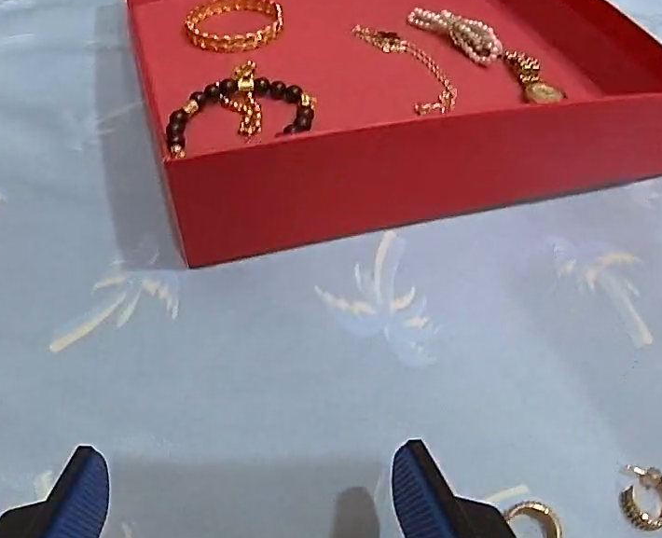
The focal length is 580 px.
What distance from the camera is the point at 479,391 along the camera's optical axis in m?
0.16

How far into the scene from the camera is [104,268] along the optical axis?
0.19 meters

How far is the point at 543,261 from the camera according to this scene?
8.15 inches

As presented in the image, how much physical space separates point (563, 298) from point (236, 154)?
123 mm

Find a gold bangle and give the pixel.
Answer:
[235, 21]

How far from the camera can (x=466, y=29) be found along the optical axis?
0.29 metres

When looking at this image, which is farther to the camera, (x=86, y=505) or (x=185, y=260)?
(x=185, y=260)

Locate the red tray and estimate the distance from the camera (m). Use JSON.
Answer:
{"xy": [432, 181], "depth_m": 0.200}

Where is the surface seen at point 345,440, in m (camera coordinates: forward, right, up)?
(0.150, 0.005, -0.046)

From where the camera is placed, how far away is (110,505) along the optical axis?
0.13m

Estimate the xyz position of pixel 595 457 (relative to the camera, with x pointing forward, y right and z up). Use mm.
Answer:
(149, 79, -53)

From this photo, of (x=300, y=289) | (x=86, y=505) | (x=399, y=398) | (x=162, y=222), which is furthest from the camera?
(x=162, y=222)

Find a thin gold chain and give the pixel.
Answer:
[446, 88]

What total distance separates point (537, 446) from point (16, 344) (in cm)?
16.4

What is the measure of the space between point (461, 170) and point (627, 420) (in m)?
0.10

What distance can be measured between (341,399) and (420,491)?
0.06 meters

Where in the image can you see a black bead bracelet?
(242, 113)

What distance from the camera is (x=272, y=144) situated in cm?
16.5

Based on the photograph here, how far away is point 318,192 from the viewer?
186 mm

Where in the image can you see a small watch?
(542, 91)

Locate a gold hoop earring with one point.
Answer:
(530,520)

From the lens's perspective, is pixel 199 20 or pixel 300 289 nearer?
pixel 300 289

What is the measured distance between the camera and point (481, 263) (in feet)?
0.67
